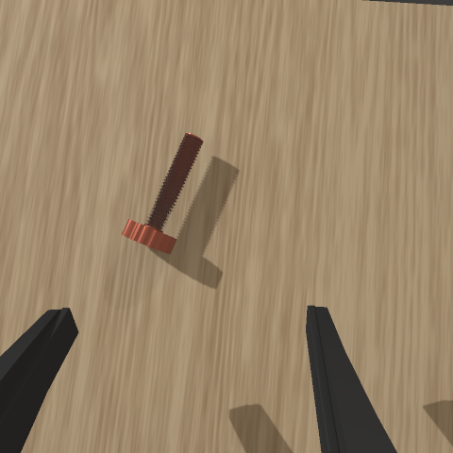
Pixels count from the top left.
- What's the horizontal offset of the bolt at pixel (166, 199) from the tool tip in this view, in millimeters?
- left by 15 millimeters
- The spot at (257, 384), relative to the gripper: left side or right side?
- right
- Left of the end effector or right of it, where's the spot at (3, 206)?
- left
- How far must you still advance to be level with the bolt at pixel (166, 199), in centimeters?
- 4.7 centimeters
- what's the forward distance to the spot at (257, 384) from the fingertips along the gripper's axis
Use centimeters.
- 1.2 centimeters
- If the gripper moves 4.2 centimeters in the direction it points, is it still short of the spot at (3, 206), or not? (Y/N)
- Y
